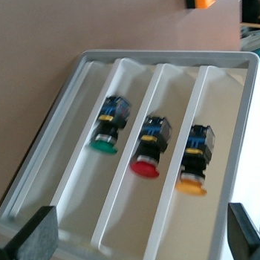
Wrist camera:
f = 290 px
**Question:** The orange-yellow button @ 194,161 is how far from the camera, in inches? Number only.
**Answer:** 12.9

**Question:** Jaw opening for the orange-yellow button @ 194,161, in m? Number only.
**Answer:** 0.032

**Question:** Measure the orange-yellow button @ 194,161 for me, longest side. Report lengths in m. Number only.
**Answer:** 0.079

